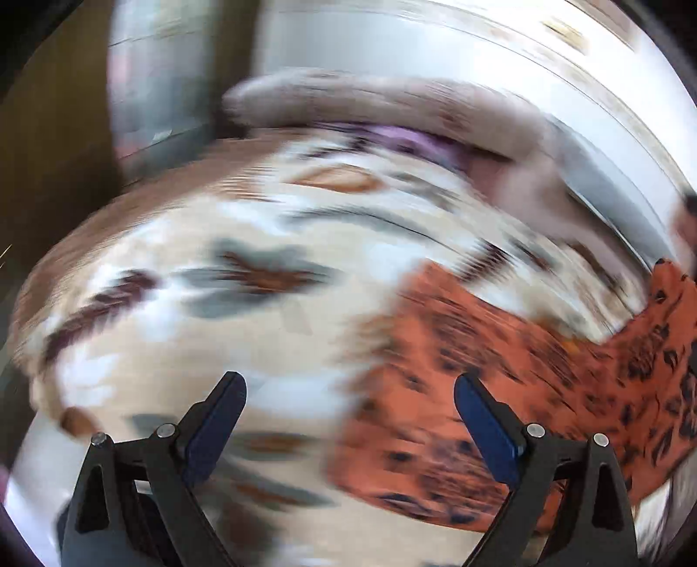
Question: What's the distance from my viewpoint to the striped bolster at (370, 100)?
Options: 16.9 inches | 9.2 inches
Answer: 16.9 inches

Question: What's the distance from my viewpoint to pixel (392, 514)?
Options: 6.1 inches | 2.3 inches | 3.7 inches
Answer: 6.1 inches

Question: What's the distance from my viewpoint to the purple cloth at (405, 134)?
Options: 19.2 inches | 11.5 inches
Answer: 19.2 inches

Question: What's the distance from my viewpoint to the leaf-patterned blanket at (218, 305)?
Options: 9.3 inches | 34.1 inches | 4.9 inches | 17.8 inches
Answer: 9.3 inches

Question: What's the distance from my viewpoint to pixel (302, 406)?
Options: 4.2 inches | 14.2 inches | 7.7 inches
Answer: 7.7 inches

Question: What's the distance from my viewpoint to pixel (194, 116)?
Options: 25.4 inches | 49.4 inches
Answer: 25.4 inches

